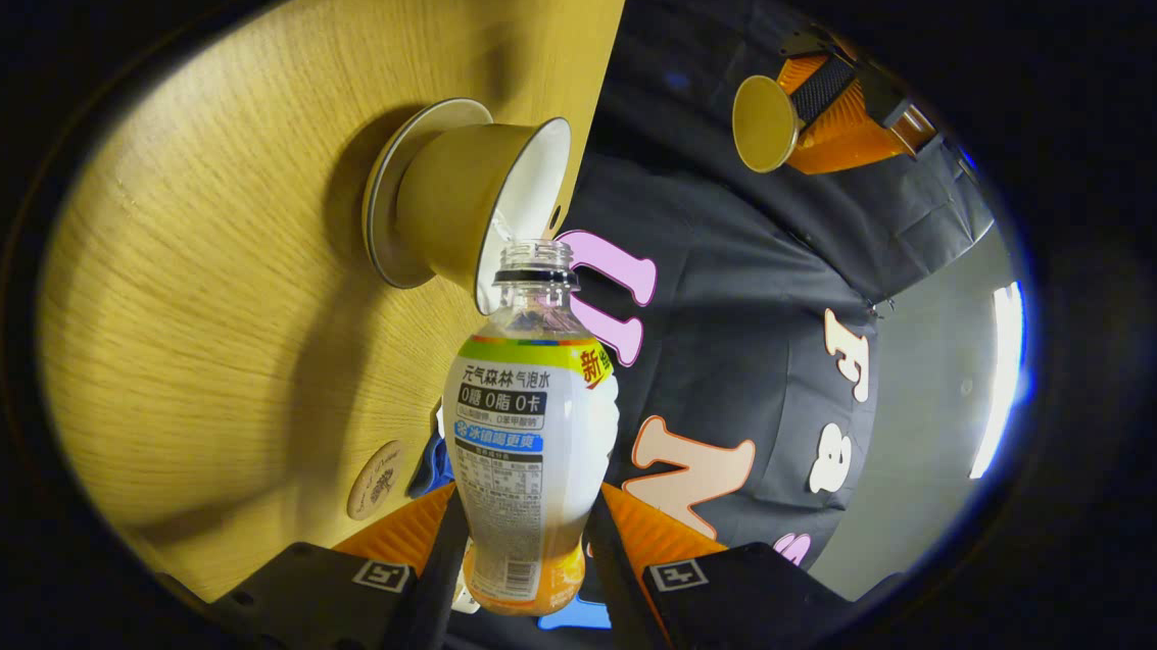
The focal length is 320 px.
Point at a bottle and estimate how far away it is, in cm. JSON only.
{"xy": [528, 406], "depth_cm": 9.2}
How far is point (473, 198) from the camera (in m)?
0.105
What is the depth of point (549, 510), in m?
0.101
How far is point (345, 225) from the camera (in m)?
0.116
